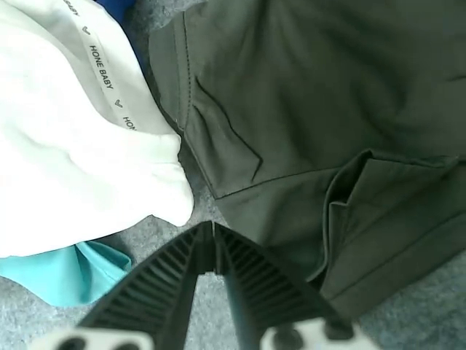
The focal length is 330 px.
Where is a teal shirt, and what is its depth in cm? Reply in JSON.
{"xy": [73, 277], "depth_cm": 23.3}
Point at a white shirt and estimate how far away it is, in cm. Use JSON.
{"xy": [65, 138], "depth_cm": 18.5}
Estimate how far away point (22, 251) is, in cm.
21.2
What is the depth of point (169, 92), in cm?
20.3
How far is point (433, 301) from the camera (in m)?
0.202
